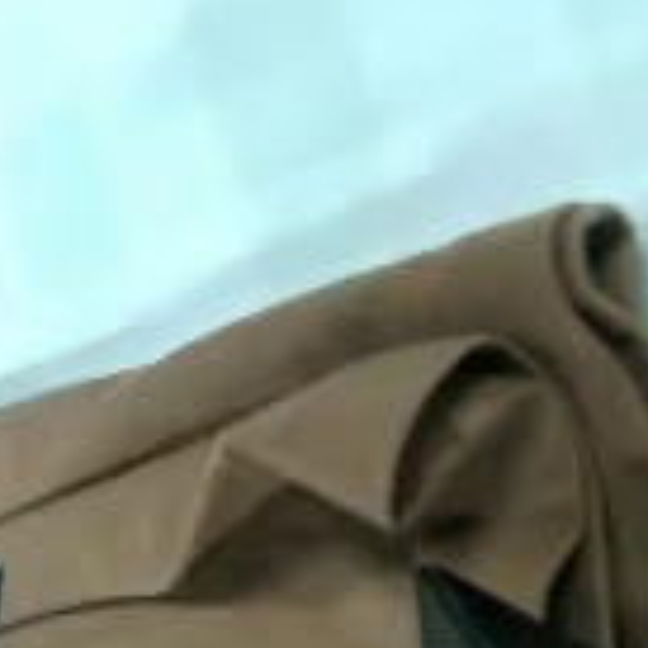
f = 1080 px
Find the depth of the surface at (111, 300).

About 265 millimetres

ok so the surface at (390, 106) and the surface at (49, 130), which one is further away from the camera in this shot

The surface at (49, 130)

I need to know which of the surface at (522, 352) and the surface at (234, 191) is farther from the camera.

The surface at (234, 191)

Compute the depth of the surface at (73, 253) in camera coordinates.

About 270 millimetres

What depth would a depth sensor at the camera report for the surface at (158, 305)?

About 254 millimetres

